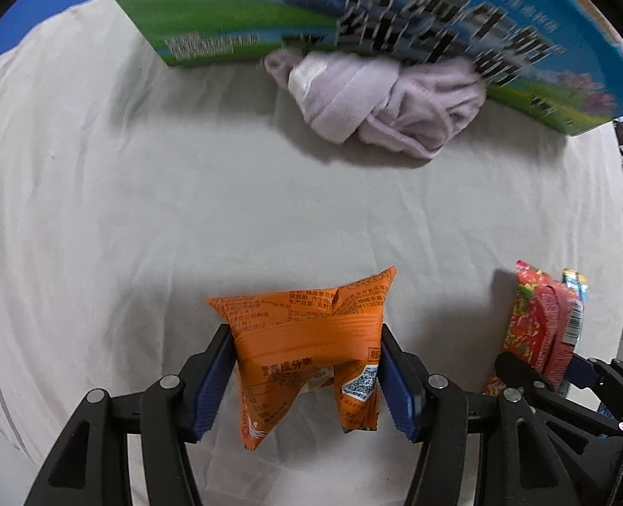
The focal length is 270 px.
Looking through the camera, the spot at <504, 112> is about 13.5cm away.
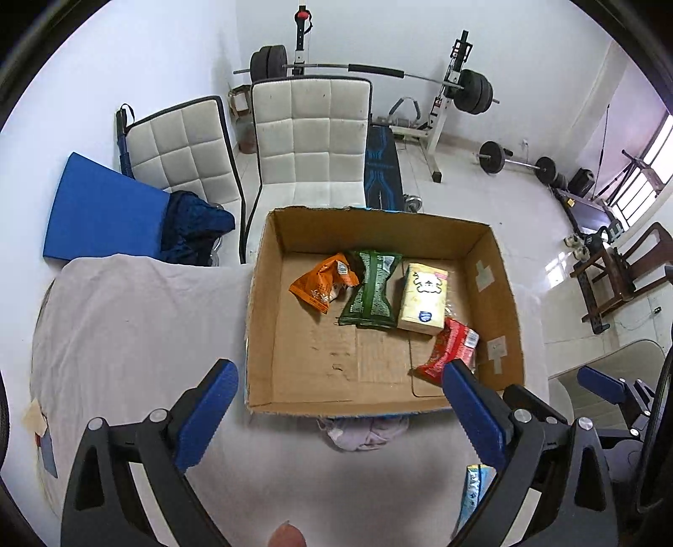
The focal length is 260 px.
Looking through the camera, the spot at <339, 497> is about 25.6cm away.
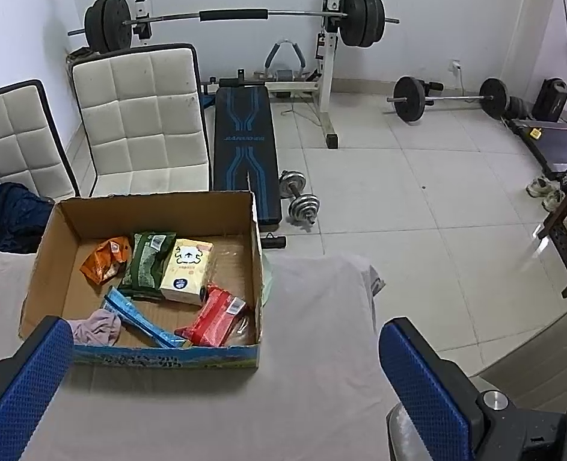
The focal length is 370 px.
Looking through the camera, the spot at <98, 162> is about 107.8cm away.
